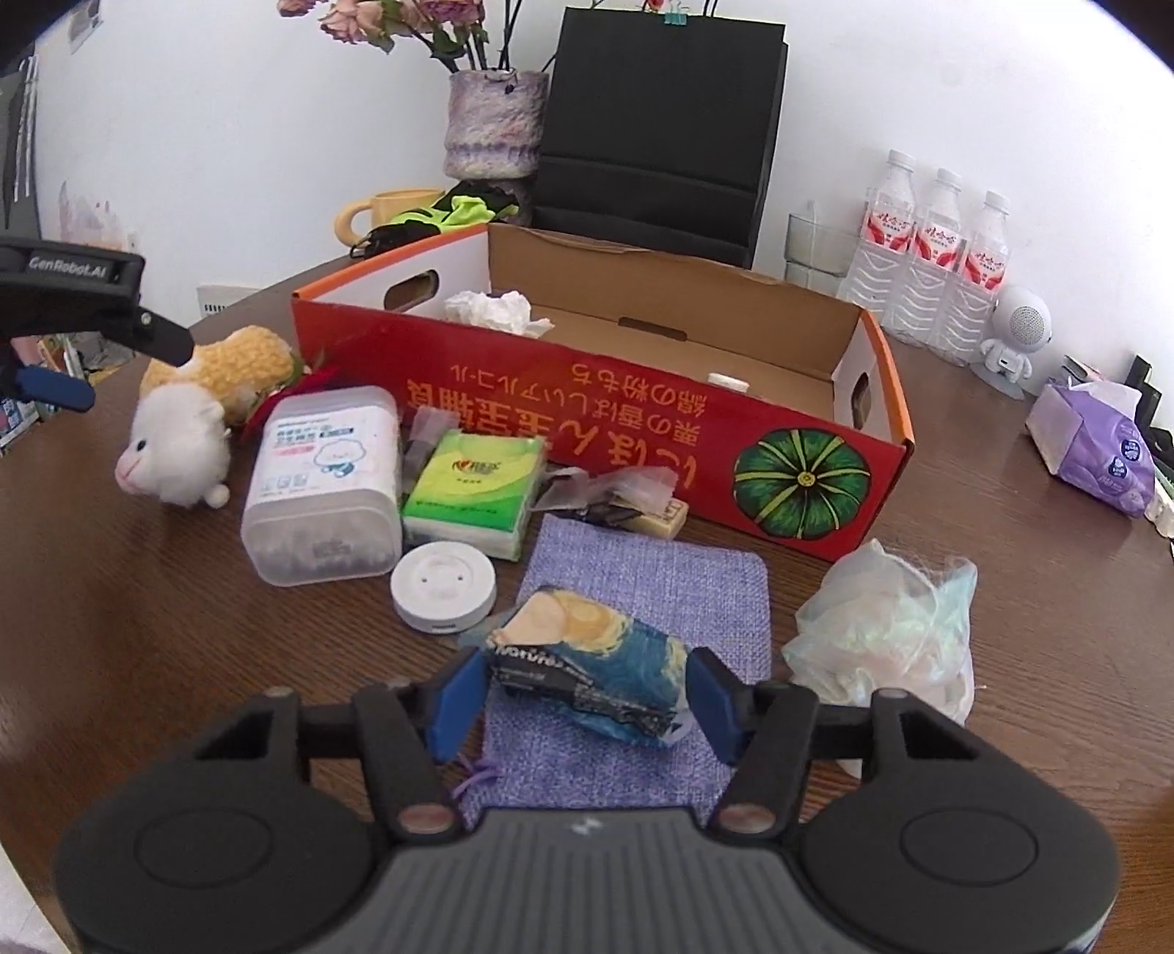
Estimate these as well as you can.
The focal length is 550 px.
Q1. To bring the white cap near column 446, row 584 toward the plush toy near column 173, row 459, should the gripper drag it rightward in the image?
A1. no

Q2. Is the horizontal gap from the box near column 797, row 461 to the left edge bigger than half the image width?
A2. yes

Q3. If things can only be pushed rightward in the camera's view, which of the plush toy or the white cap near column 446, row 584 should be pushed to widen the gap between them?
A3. the white cap

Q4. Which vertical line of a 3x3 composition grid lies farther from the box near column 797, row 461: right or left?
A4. left

